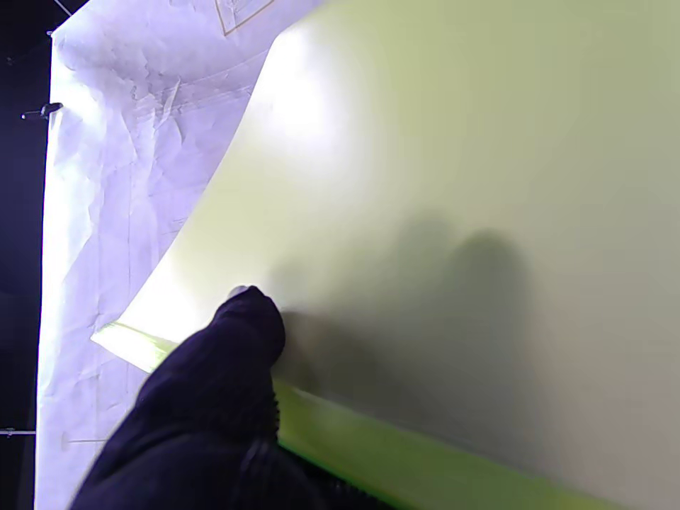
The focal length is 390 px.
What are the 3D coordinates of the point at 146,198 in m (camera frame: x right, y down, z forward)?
(-0.370, -0.107, 0.708)

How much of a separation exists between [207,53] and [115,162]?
0.288 meters

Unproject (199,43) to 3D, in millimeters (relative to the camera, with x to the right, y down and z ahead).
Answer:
(-284, -424, 768)

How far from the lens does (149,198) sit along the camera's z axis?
0.706 meters

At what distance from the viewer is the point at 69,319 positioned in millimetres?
704

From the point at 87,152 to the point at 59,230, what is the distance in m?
0.178

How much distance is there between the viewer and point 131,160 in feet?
2.432

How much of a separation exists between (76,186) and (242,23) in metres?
0.476

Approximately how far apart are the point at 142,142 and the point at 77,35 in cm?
42.1

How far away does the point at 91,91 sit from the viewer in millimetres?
834

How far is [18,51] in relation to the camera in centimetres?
271.3

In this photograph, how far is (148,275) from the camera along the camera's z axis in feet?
2.196

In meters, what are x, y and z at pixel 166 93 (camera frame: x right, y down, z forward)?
(-0.352, -0.324, 0.760)

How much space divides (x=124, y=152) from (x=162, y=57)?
220 millimetres

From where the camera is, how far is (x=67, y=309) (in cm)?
71.0

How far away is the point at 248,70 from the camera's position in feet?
2.366

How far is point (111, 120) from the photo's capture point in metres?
0.787

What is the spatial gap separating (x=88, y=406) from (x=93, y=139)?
0.550 m
